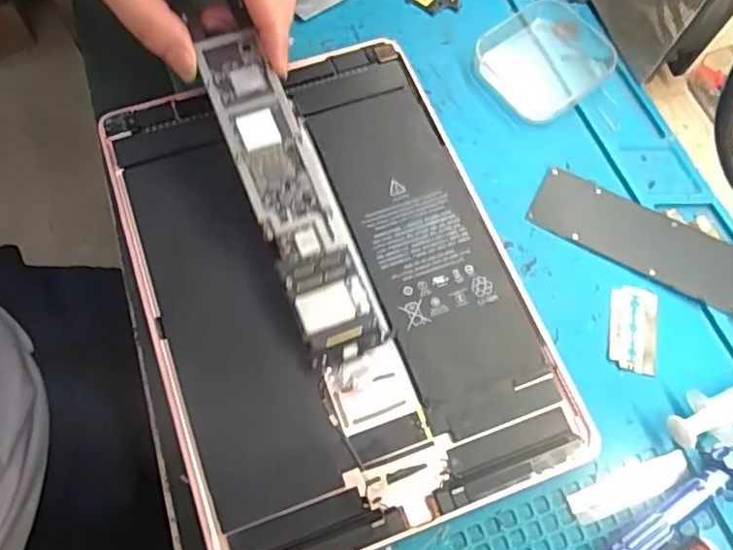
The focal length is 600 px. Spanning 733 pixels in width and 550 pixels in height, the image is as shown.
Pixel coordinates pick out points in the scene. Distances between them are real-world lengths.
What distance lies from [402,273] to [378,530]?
11.8 cm

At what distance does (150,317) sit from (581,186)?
230mm

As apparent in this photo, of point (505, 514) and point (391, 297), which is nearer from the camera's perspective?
point (505, 514)

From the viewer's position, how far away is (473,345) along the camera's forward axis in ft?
0.93

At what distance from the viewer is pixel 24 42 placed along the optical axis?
1.23 m

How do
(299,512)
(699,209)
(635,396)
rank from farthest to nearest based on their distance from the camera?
(699,209)
(635,396)
(299,512)

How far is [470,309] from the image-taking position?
0.29 m

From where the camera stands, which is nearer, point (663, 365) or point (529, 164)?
point (663, 365)

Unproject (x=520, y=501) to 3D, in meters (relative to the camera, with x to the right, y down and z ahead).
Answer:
(0.067, 0.099, 0.261)

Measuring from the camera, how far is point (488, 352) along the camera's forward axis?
0.28 meters

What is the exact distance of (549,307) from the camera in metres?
0.29

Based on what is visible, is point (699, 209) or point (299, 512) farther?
point (699, 209)

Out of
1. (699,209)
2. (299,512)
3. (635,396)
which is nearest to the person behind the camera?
(299,512)

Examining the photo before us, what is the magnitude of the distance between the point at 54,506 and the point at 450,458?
0.34 meters

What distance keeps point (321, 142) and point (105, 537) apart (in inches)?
13.59

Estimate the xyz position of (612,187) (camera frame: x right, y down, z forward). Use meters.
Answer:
(0.131, -0.046, 0.321)

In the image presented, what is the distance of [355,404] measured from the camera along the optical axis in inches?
10.75

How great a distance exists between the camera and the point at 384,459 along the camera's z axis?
0.26 metres

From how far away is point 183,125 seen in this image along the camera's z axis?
0.32 meters

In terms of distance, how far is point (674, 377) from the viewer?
0.937 ft

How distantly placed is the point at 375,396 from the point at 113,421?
12.03 inches

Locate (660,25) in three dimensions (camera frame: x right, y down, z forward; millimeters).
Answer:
(164, -138, 337)

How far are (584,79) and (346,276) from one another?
18.6 centimetres
